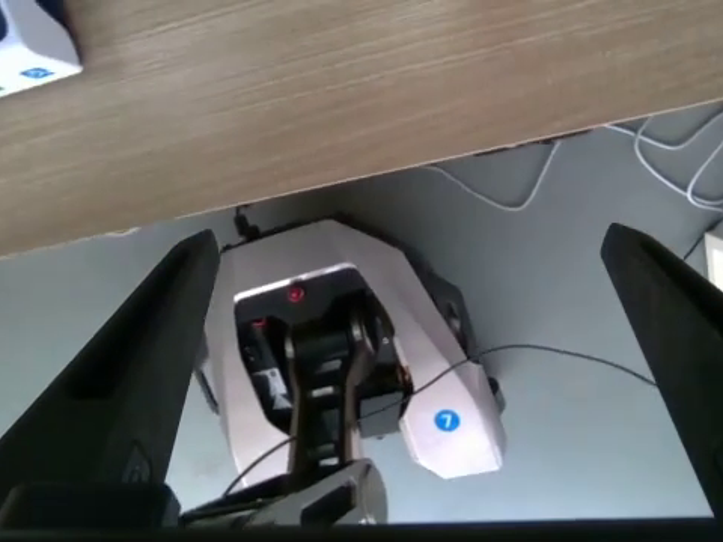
The camera sees the surface at (390, 115) at a depth of 34.5 cm.
The camera sees the surface at (454, 500) at a depth of 128.3 cm.
The camera sees the surface at (332, 136) at a depth of 35.3 cm.
The camera sees the surface at (398, 83) at a depth of 33.8 cm.
The camera sees the surface at (589, 387) at a depth of 116.3 cm.
The camera sees the surface at (630, 57) at a depth of 31.7 cm.
The estimated depth of the surface at (491, 125) from the camera is 33.9 cm.
The direct distance between the surface at (390, 115) and the surface at (398, 83) works out to 2.1 cm.
